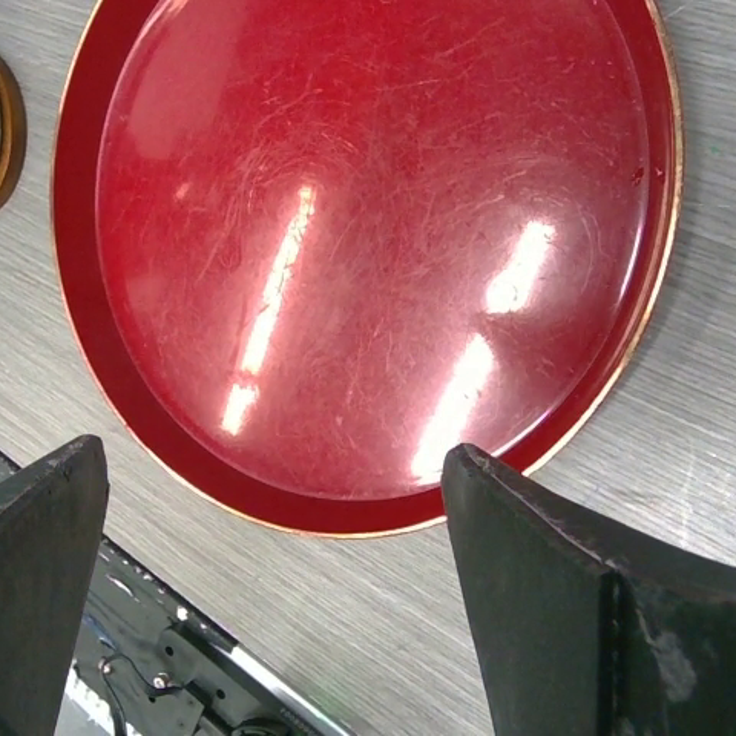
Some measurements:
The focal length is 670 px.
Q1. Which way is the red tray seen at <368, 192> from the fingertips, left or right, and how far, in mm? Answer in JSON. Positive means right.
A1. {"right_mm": 41}

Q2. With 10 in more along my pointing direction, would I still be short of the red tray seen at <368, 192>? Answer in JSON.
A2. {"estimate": false}

